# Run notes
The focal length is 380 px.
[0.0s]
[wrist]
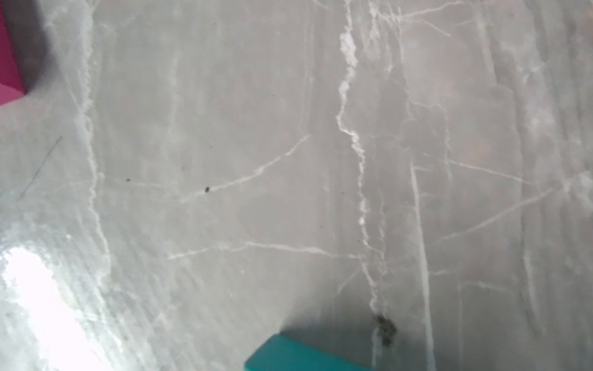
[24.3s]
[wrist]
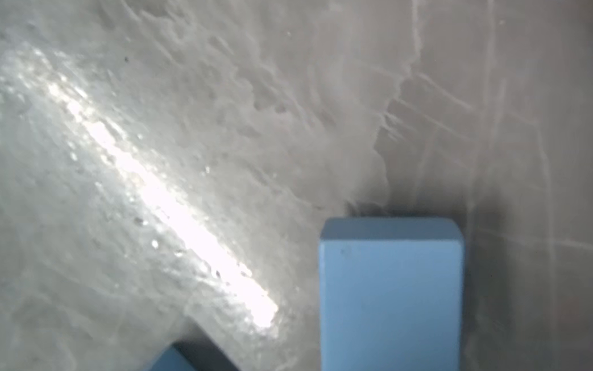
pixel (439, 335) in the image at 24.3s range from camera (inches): 2.9
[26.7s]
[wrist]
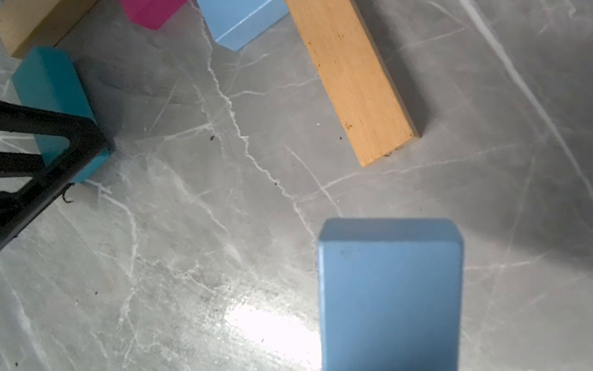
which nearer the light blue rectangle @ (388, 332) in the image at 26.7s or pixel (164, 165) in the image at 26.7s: light blue rectangle @ (388, 332) in the image at 26.7s
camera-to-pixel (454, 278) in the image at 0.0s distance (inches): 4.5
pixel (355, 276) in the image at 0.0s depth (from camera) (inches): 4.7
